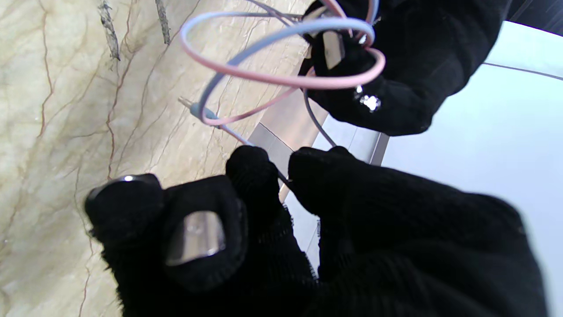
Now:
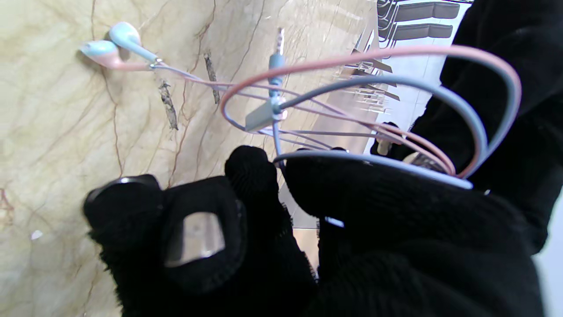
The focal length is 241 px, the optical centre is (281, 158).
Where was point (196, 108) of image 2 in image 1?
[142, 42]
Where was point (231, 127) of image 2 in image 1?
[182, 76]
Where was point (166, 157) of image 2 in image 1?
[105, 87]
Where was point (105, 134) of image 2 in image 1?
[31, 43]
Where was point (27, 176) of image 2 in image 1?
out of view
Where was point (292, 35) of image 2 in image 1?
out of view
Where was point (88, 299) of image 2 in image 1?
[10, 224]
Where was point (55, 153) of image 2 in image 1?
out of view
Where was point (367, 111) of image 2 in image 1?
hidden
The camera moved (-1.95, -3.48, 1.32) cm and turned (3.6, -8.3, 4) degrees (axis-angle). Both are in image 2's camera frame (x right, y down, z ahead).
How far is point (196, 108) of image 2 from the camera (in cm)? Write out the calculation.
Match in image 1: (142, 42)
Lens distortion: small
With the camera's turn undone = (142, 42) rotated by (-3.6, 8.3, -4) degrees = (182, 75)
Shift in y = 75 − 108 = -33 px
Pixels from centre = 75 − 158 = -83 px
Depth = (focal length × move down − pixels from centre × move ahead) / shift = (241 × (-3.48) − (-83) × 1.32) / (-33) = (-838.68 − (-109.56)) / (-33) = -729.12 / (-33) = 22.1 cm
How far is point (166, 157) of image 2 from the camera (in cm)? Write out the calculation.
Match in image 1: (105, 87)
Lens distortion: small
With the camera's turn undone = (105, 87) rotated by (-3.6, 8.3, -4) degrees = (152, 119)
Shift in y = 119 − 157 = -38 px
Pixels from centre = 119 − 158 = -39 px
Depth = (focal length × move down − pixels from centre × move ahead) / shift = (241 × (-3.48) − (-39) × 1.32) / (-38) = (-838.68 − (-51.48)) / (-38) = -787.2 / (-38) = 20.7 cm
